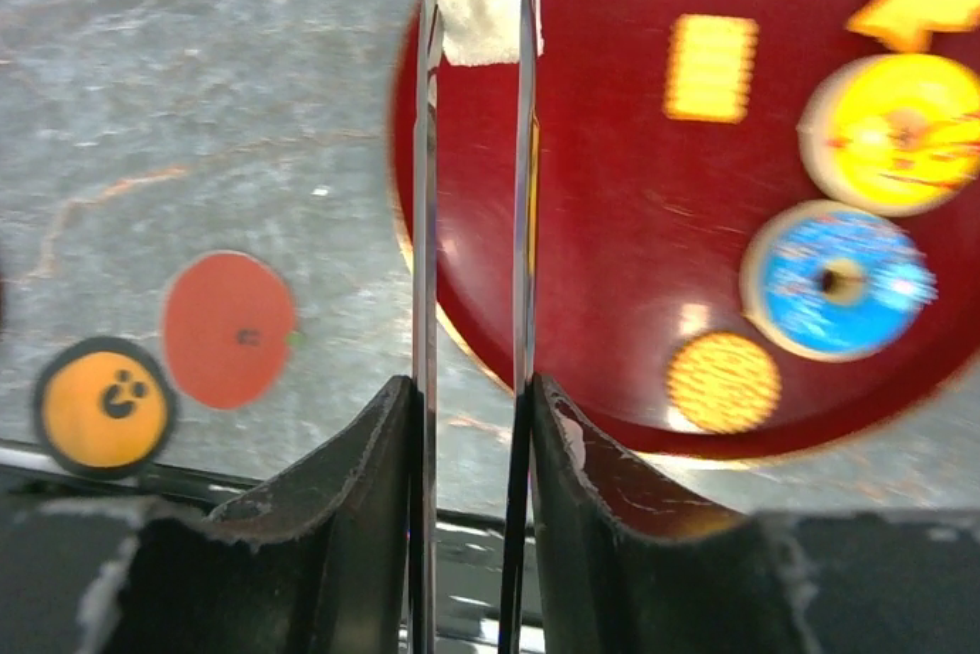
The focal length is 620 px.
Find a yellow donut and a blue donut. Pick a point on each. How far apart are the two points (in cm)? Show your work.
Yellow donut: pixel (899, 121), depth: about 25.5 cm
Blue donut: pixel (841, 284), depth: about 26.5 cm
Offset across the image: about 7.1 cm
Depth offset = 26.5 - 25.5 = 1.0 cm
Straight-line distance = sqrt(offset across the image^2 + depth offset^2) = sqrt(7.1^2 + 1.0^2) = 7.2 cm
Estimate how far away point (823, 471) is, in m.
0.296
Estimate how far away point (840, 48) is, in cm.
28.2
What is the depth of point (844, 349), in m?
0.264
